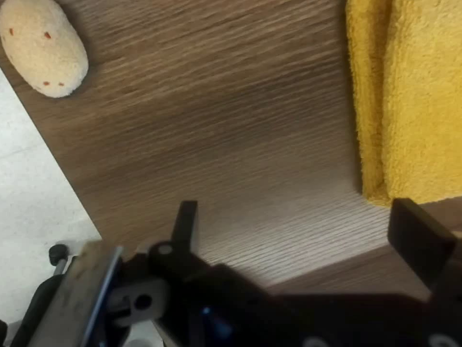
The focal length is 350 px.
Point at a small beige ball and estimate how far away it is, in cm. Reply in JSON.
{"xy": [44, 48], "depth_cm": 18.9}
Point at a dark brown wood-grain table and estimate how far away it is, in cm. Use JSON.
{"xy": [218, 158], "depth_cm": 26.1}
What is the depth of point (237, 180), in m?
0.27
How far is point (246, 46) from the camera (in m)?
0.23
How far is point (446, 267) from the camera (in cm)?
9.6
